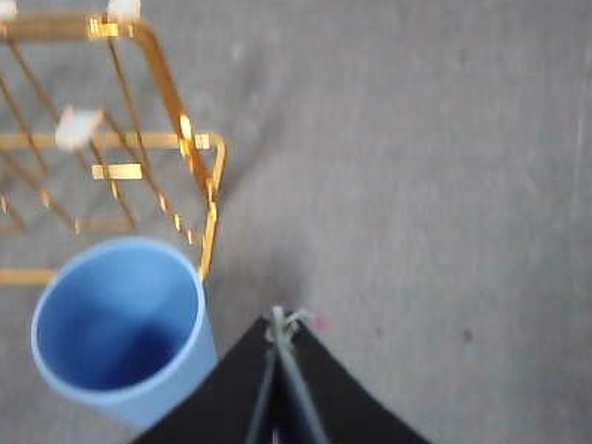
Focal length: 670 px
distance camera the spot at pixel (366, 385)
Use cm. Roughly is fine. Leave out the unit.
40
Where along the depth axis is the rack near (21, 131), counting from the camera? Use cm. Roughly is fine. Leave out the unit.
54
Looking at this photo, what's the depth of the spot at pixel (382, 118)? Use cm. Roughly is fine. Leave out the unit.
51
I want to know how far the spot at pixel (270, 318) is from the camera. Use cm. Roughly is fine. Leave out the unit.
13
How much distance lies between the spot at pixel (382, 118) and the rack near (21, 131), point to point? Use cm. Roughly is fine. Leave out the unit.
29
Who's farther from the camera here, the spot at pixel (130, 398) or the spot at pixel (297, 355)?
spot at pixel (130, 398)
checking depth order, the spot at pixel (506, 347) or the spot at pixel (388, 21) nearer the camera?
spot at pixel (506, 347)
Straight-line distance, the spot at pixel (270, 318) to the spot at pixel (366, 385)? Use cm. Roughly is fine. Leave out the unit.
28
